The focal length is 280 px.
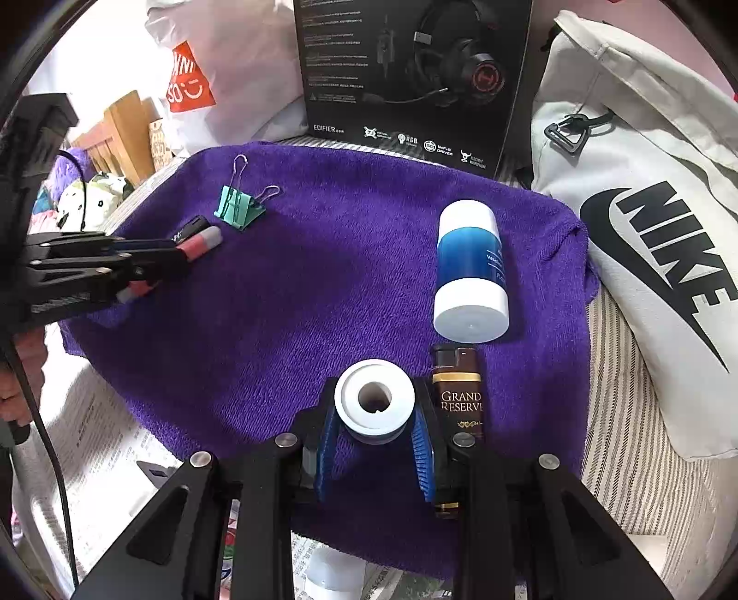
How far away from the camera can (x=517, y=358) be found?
13.3 cm

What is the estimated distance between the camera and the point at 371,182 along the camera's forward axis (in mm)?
189

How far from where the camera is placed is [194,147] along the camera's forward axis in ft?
0.842

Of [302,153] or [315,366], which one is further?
[302,153]

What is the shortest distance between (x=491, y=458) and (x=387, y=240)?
5.56 inches

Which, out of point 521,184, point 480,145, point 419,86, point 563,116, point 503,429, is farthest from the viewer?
point 521,184

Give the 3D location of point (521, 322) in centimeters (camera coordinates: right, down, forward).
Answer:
(8.2, 0.5, 14.3)

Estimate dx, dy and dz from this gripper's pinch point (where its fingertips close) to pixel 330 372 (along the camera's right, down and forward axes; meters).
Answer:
(-0.022, -0.009, 0.002)

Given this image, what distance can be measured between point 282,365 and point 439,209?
5.53 inches

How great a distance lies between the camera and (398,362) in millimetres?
134

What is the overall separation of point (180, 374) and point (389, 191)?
0.590 feet

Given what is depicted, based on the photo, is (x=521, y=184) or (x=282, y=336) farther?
(x=521, y=184)

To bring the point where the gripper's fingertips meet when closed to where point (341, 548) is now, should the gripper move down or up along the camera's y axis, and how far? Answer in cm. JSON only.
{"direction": "down", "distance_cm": 5.5}

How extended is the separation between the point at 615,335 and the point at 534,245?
0.088m

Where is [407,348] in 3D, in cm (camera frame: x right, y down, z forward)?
(1.6, 1.7, 13.7)

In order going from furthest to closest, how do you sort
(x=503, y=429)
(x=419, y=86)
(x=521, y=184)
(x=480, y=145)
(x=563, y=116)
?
(x=521, y=184) → (x=480, y=145) → (x=419, y=86) → (x=563, y=116) → (x=503, y=429)

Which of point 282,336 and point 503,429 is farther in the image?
point 282,336

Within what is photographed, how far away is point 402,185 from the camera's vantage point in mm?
182

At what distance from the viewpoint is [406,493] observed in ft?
0.335

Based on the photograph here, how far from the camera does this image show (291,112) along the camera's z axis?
25.0cm

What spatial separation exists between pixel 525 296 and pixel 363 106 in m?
0.224

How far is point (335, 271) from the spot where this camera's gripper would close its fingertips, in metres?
0.074

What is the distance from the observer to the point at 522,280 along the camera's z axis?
0.157 m

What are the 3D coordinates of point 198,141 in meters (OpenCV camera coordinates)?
(-0.214, -0.208, 0.246)

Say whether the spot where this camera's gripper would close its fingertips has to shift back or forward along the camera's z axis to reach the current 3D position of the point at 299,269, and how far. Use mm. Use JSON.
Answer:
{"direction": "forward", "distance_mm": 36}

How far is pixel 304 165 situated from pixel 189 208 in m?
0.116

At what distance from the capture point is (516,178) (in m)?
0.235
